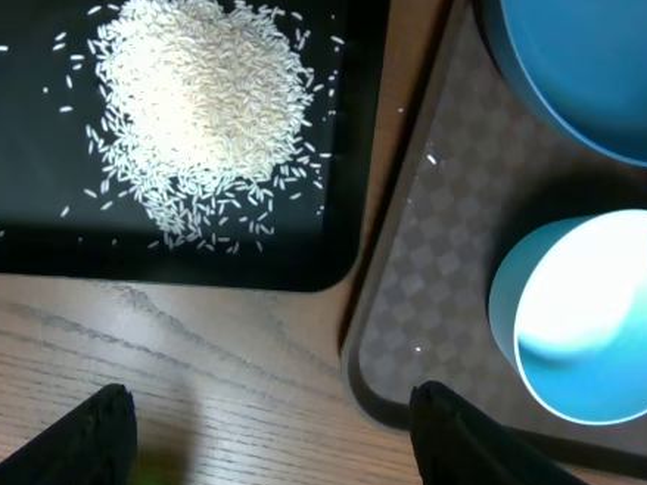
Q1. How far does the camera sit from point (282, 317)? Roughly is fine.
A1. 283 mm

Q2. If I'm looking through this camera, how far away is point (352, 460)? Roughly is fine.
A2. 312 mm

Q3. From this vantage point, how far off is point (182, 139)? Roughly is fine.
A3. 247 mm

